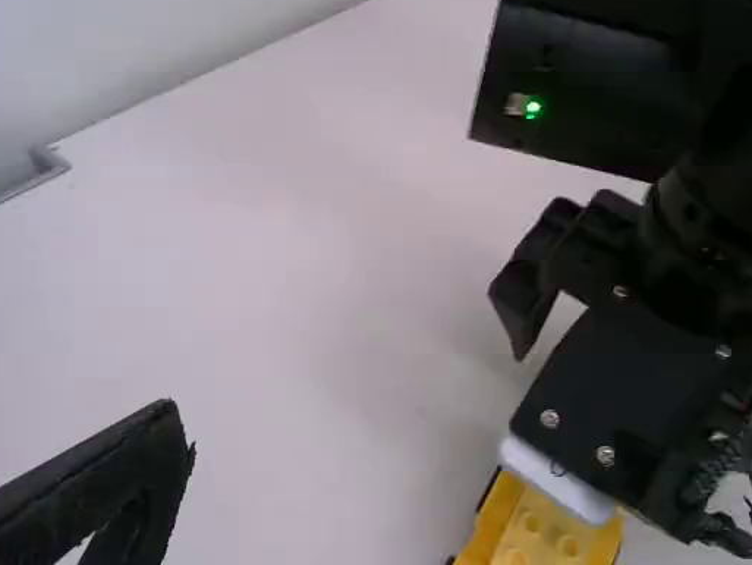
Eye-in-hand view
If I wanted my jaws lined up with the yellow block @ (524, 529), how far would I slide sideways? Answer: Right: 2.3 centimeters.
Along the approach vector, what's the offset from the TCP to the yellow block @ (524, 529)? Answer: About 7.5 centimeters.
What vertical offset, in the gripper frame, lies between the yellow block @ (524, 529) and the gripper's approach axis? Answer: Down: 13.3 centimeters.
